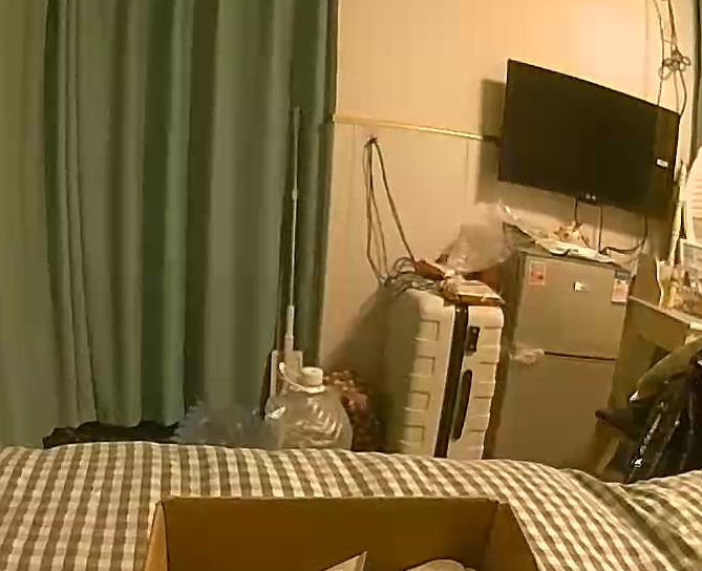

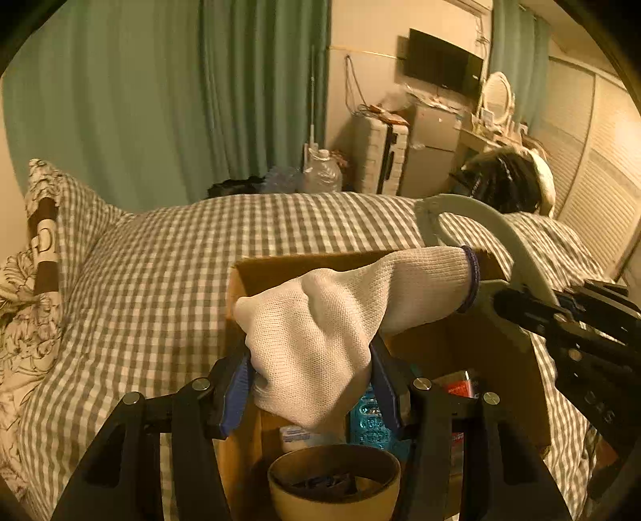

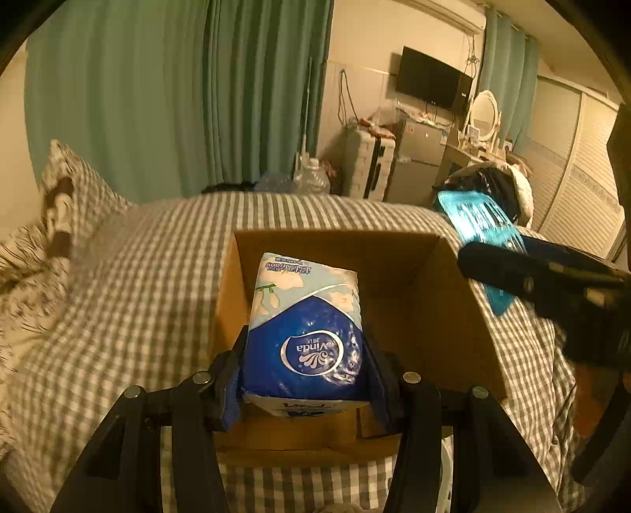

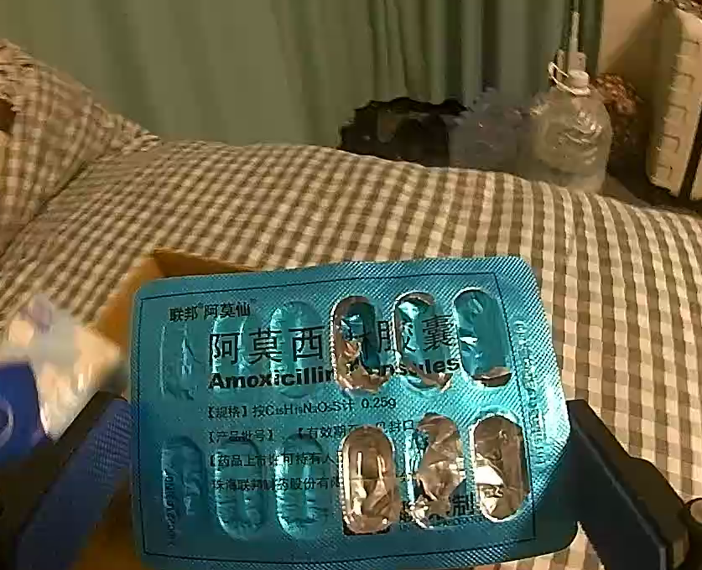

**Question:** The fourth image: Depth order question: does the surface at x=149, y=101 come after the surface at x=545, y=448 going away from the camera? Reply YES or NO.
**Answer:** YES

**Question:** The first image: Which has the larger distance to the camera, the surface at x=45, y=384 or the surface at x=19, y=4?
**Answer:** The surface at x=45, y=384

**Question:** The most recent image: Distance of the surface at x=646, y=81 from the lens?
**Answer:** 1.60 meters

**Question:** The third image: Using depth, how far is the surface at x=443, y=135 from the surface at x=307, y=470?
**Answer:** 1.99 meters

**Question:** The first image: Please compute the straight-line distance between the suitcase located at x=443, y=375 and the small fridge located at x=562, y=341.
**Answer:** 0.41 meters

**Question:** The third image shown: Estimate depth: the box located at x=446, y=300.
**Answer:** 0.22 meters

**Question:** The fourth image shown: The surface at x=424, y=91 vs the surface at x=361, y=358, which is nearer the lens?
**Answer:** The surface at x=361, y=358

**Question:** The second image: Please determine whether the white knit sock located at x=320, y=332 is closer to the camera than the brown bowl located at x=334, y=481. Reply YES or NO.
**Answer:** YES

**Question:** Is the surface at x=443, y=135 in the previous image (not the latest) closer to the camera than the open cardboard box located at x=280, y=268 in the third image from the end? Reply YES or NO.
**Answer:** NO

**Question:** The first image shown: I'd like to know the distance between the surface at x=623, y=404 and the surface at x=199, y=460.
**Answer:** 1.77 meters

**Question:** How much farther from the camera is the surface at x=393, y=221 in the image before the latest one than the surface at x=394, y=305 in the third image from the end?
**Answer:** 0.32 meters

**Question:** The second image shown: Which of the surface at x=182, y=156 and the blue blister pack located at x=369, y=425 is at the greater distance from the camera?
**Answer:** The surface at x=182, y=156

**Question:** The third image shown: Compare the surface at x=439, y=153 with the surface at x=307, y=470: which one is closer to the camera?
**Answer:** The surface at x=307, y=470

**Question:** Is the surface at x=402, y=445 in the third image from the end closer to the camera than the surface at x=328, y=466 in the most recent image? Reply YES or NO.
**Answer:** NO

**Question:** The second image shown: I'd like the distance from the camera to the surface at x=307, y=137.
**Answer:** 1.75 meters

